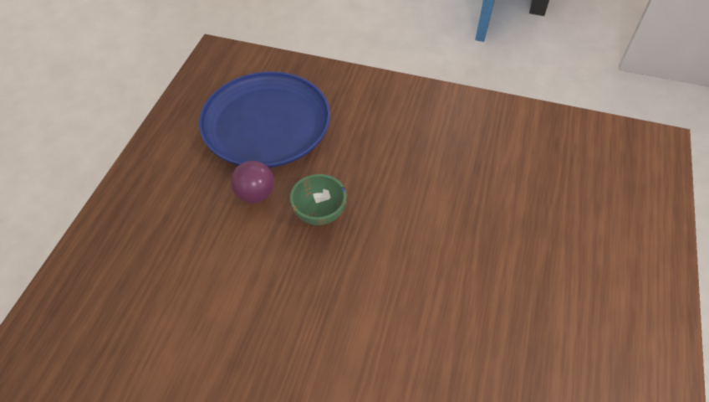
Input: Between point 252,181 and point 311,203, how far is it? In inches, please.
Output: 3.9 in
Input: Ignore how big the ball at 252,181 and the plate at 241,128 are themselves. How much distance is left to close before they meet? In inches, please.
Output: 0.4 in
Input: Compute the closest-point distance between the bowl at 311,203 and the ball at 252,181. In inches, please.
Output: 1.3 in
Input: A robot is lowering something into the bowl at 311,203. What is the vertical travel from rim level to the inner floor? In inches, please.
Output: 1.3 in
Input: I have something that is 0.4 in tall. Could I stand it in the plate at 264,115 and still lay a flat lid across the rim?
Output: yes
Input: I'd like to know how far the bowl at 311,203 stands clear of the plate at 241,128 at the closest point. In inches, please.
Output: 2.3 in
